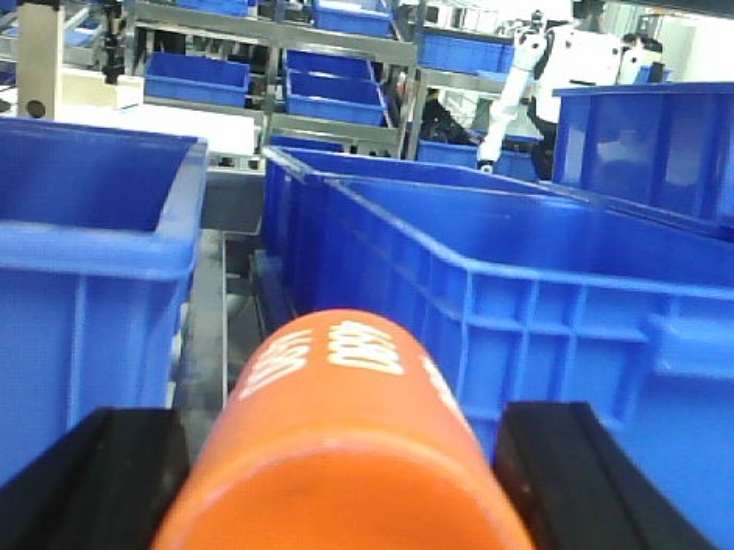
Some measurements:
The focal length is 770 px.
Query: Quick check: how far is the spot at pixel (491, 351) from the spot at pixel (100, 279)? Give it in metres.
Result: ~0.191 m
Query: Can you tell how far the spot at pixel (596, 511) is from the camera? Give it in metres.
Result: Looks like 0.089 m.
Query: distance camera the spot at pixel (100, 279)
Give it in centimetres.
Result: Around 30.6 cm.
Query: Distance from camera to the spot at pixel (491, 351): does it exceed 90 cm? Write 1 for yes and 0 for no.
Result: 0
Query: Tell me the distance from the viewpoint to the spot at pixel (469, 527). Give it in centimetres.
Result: The camera is 8.5 cm from the spot at pixel (469, 527).
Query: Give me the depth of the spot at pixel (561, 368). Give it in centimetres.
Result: Roughly 39.5 cm.
